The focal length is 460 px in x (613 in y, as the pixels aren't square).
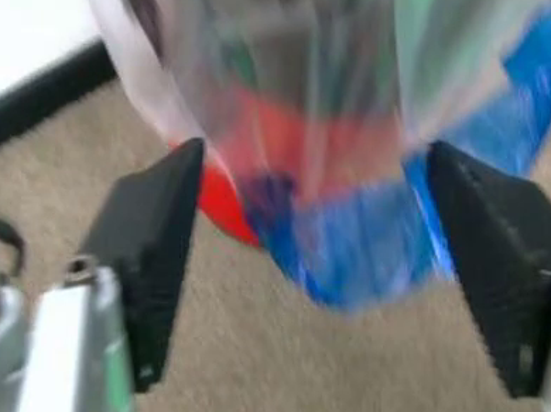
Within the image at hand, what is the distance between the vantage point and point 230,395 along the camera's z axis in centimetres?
43.7

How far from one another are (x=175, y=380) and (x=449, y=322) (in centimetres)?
27.6

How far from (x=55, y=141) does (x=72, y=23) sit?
4.25 inches

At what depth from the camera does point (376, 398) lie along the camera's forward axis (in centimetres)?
43.8

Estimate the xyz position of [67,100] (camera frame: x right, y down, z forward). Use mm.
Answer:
(-254, -97, 558)

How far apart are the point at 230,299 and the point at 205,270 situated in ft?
0.12

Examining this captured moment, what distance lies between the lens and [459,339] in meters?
0.47

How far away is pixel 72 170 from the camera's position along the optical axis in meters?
0.53

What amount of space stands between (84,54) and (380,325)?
41.1cm

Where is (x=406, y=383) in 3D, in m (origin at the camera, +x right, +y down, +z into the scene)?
(0.126, 0.126, 0.446)

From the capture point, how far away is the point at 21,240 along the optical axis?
494 millimetres

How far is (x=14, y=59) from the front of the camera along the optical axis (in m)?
0.49

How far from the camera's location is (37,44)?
50.2 centimetres

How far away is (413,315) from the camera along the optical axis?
47.6cm

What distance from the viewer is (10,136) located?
0.54 metres

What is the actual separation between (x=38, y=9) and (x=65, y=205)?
0.529 ft

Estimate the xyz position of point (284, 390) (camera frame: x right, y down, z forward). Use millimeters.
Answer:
(9, 129, 440)

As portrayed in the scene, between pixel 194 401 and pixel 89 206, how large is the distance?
0.21m
